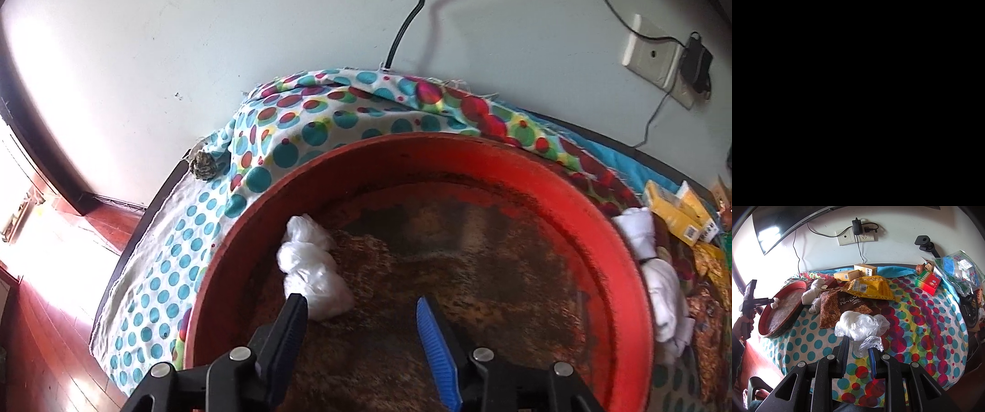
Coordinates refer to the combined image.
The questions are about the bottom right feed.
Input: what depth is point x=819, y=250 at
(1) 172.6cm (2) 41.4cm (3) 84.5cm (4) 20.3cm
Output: 2
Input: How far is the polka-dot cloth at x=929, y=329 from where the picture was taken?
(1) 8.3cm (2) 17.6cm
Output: 2
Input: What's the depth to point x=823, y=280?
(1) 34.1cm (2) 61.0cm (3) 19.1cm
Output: 1
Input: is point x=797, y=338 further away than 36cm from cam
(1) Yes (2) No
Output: 2
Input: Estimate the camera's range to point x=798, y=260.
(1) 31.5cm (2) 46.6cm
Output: 2
